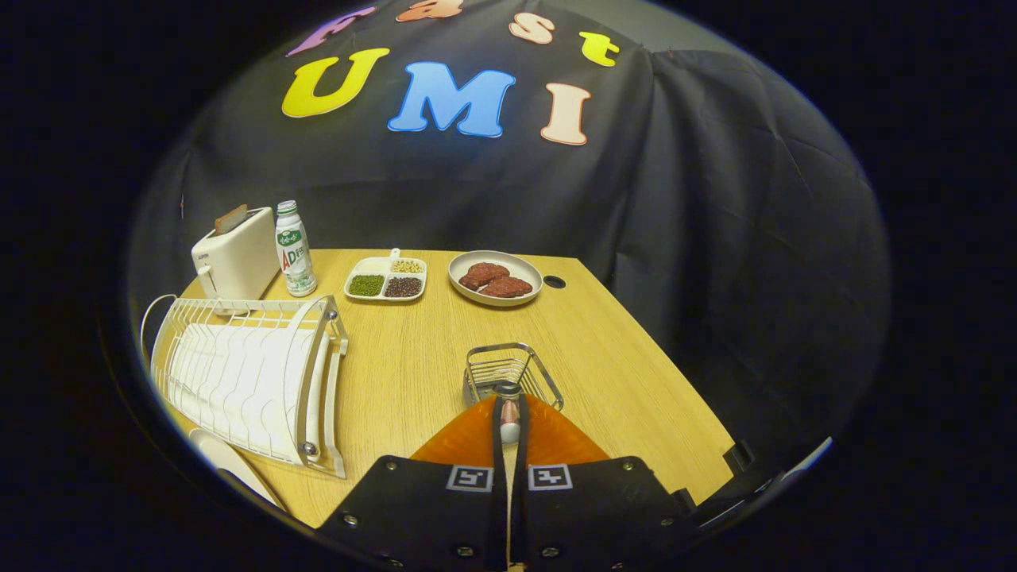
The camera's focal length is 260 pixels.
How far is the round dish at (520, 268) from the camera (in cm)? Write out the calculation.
Real size ≈ 20.9 cm
Edge pixels: (448, 268), (540, 288)
Apparent size = √((540 − 448)² + (288 − 268)²) = 94 px
Depth = focal length × real size ÷ apparent size = 260 × 20.9 ÷ 94 = 57.8 cm
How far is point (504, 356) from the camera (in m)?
0.386
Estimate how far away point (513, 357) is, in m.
0.383
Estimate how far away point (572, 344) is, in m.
0.442
